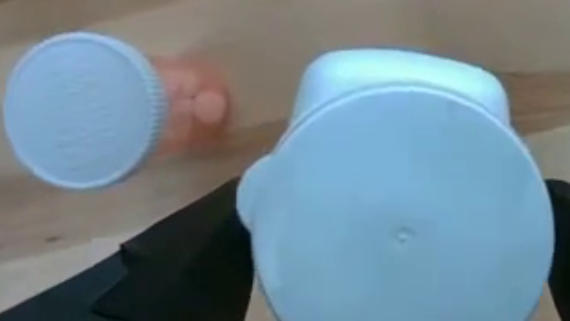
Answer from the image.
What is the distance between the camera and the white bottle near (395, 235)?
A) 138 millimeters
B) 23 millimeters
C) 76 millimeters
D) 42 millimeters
C

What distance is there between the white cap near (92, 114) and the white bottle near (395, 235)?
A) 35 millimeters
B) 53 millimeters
B

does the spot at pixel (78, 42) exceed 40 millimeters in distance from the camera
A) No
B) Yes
B

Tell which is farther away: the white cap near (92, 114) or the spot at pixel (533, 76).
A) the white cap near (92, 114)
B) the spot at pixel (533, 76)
B

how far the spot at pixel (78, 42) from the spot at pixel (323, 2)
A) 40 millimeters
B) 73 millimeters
B

